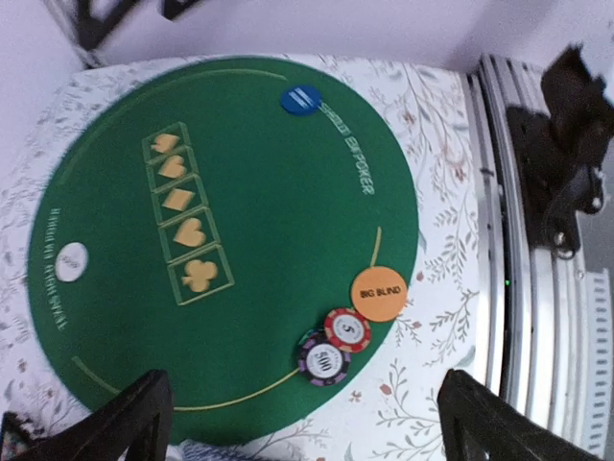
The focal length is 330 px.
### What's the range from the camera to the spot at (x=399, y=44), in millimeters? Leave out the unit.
415

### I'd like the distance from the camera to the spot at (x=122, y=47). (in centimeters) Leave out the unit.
48.9

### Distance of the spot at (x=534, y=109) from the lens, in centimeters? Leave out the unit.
35.1

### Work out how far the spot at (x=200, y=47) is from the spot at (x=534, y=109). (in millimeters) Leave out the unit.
522

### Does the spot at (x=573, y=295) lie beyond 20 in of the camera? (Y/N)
N

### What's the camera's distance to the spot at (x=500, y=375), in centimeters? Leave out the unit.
23.7

